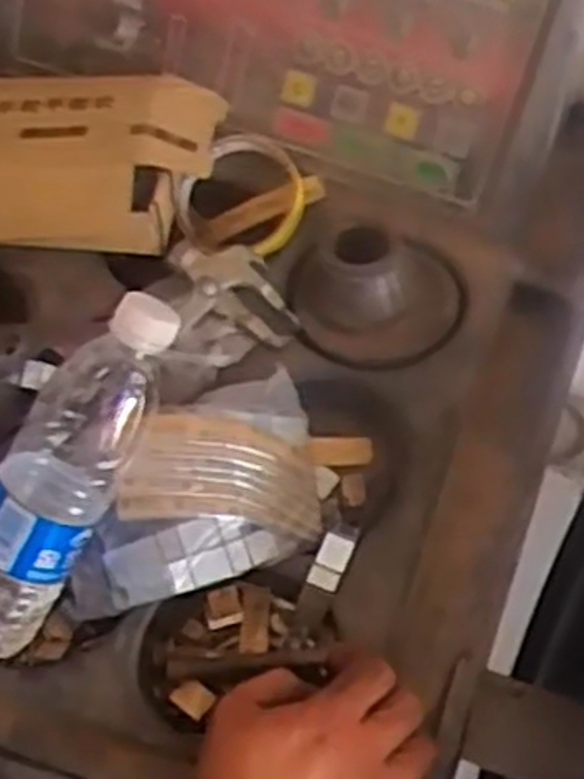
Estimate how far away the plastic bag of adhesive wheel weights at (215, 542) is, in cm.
63.4
